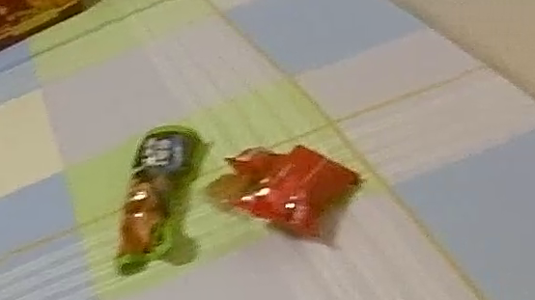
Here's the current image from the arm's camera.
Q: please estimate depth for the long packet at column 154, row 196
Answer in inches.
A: 16.4 in
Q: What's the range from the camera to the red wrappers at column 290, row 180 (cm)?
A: 38.3 cm
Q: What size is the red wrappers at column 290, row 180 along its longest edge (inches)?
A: 2.8 in
